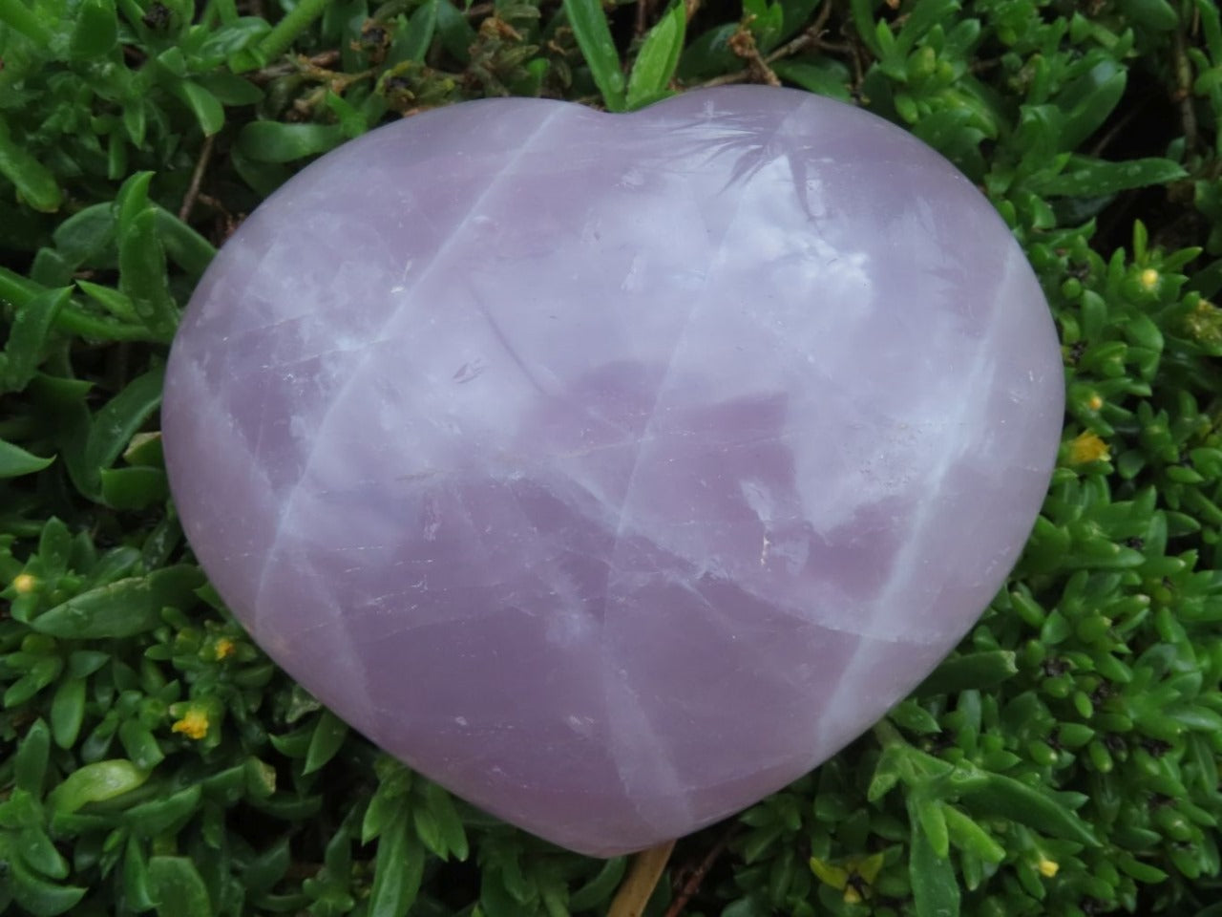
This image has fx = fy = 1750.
[request] distance from camera to the dry brown stick at pixel (1184, 91)?
[reply] 24.5 cm.
[request] Based on this photo, what's the distance between the translucent quartz stone at pixel (616, 441) and the dry brown stick at pixel (1184, 91)?
[reply] 11.2 cm.
[request] Estimate the camera's range to the translucent quartz stone at pixel (616, 441).
[reply] 18.5 cm.
[request] How far is the yellow flower at pixel (850, 876) to the thin twig at pixel (197, 179)?
[reply] 12.3 cm.
